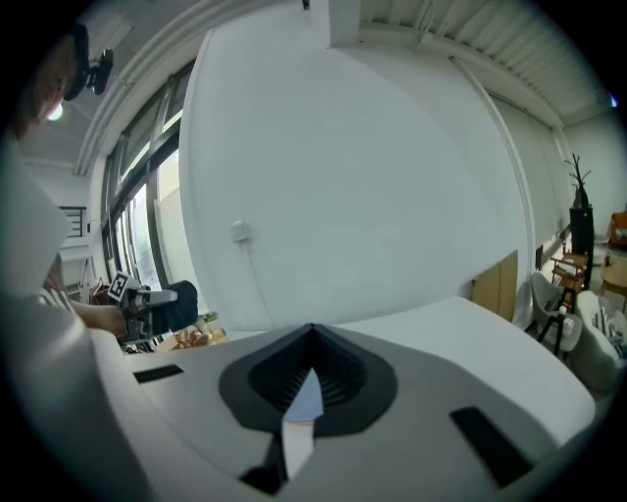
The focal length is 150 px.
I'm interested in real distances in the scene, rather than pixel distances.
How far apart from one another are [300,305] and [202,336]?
577 mm

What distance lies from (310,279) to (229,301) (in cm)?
47.6

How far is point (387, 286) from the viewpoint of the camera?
62.6cm

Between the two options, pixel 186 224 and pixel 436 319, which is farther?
pixel 186 224

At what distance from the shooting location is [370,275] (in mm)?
629

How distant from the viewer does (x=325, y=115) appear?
22.18 inches

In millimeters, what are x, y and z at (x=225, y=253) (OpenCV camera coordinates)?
(-470, 4, 693)

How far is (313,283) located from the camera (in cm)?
65.9

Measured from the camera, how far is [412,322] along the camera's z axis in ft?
1.42

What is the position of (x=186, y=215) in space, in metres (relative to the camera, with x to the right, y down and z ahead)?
(-0.742, -0.214, 0.669)

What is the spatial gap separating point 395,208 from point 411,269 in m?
0.29

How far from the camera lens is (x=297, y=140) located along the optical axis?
0.59 metres

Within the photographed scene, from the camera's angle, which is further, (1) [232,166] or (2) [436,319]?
(1) [232,166]

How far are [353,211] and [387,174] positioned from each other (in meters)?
0.24

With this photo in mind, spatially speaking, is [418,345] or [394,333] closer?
[418,345]

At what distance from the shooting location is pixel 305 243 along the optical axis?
64.4 centimetres

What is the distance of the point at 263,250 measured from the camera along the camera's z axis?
0.67 metres
